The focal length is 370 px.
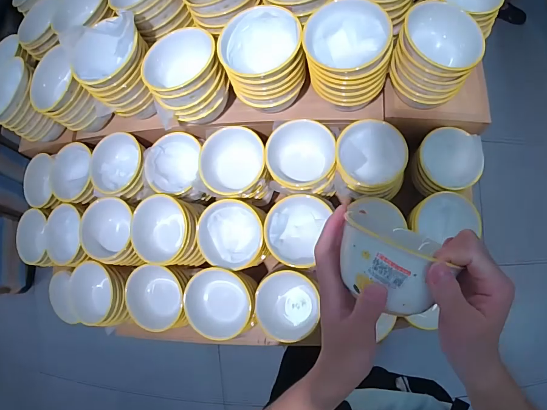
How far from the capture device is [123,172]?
727 millimetres

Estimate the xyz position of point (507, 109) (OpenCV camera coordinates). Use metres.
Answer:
(1.212, -0.541, 1.650)

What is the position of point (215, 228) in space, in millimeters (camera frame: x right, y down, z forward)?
(-106, 41, 665)

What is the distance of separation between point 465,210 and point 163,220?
0.542 metres

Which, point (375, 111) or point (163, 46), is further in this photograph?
point (375, 111)

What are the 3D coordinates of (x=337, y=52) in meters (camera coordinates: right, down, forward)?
(0.079, -0.215, 0.487)

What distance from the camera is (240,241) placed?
69.0 centimetres

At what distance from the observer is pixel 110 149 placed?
70.6 cm

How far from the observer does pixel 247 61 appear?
537 millimetres

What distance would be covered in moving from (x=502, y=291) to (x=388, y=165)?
40.4 centimetres

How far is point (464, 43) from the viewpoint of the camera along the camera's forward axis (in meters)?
0.443

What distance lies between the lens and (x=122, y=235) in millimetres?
701

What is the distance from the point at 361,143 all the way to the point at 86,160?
0.540 metres

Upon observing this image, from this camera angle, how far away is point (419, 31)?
49.3 cm

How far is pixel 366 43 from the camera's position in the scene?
0.475 metres

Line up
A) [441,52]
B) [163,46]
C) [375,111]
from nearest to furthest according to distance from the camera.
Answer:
[441,52] < [163,46] < [375,111]

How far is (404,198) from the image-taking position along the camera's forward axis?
0.665m

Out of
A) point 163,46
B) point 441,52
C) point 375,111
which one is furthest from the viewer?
point 375,111

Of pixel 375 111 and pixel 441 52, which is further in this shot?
pixel 375 111

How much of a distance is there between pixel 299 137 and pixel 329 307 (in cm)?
44.2

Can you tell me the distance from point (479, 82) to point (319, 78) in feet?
0.982

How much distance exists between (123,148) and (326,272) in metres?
0.585
